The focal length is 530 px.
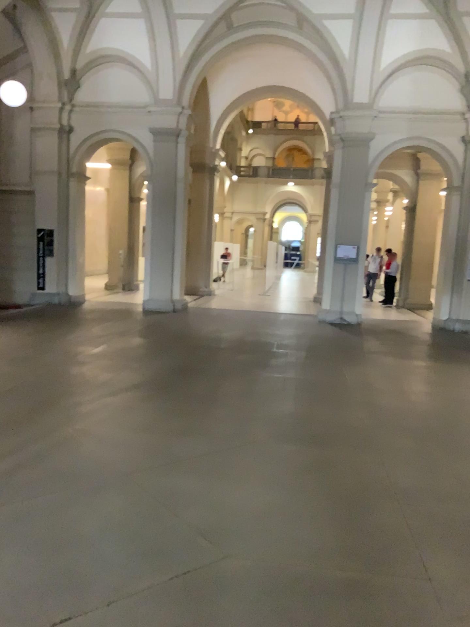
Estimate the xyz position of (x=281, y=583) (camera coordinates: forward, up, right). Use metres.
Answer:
(2.53, -1.33, 0.23)

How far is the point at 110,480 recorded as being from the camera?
350 cm

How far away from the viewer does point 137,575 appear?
2.53 metres

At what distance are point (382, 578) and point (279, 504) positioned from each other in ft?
2.72

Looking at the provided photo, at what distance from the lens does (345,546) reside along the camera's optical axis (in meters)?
2.87

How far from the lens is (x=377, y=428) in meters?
4.79

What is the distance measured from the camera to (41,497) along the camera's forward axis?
3.22 metres

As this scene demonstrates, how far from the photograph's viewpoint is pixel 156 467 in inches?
147

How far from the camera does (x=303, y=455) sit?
161 inches

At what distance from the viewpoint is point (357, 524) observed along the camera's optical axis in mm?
3102

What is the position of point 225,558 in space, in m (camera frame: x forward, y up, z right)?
(2.70, -1.29, -0.05)

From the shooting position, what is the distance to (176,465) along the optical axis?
12.4 feet

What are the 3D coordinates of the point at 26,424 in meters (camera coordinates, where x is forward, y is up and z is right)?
(4.42, -0.98, -1.74)

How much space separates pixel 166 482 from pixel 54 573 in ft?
3.56
